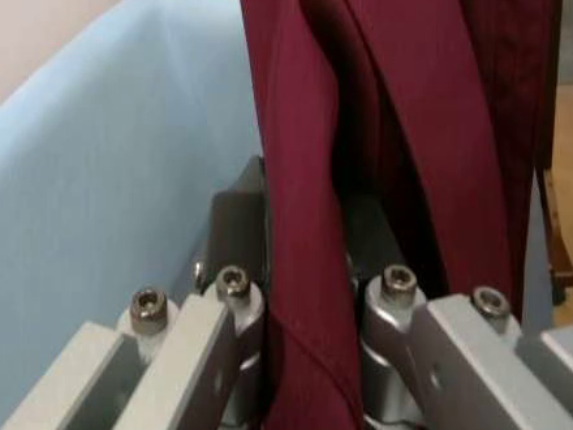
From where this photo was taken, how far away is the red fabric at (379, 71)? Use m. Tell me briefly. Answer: Close to 0.125 m.
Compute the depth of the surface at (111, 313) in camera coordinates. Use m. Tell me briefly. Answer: Looks like 0.688 m.
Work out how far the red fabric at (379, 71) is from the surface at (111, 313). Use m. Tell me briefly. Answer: Best guess: 0.666 m.
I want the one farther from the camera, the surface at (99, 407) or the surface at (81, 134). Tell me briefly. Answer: My answer is the surface at (81, 134).
